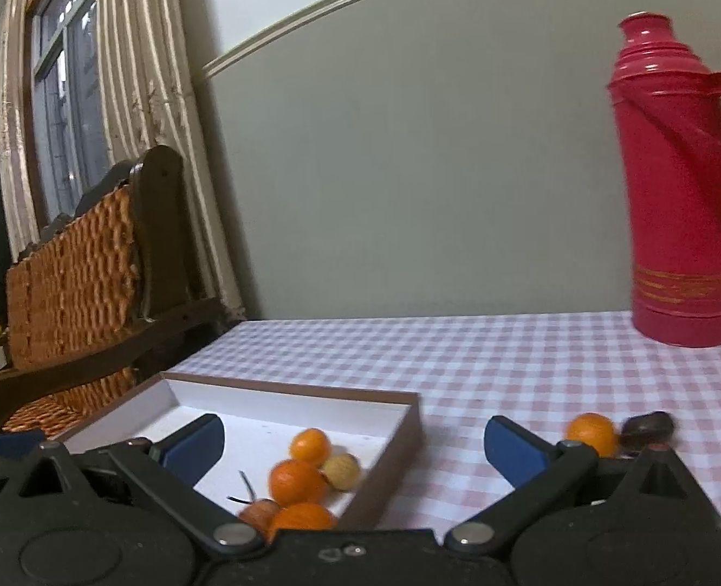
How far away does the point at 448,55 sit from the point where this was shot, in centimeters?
Roughly 50.0 centimeters from the viewpoint.
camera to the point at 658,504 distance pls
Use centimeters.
Around 5.2 centimeters.
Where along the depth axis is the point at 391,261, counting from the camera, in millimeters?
Its depth is about 640 millimeters.
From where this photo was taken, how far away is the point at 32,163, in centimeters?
It's 144.5 centimeters away.
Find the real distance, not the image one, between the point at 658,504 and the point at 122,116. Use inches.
They're about 41.0 inches apart.
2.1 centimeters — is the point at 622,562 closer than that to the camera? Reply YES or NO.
NO.
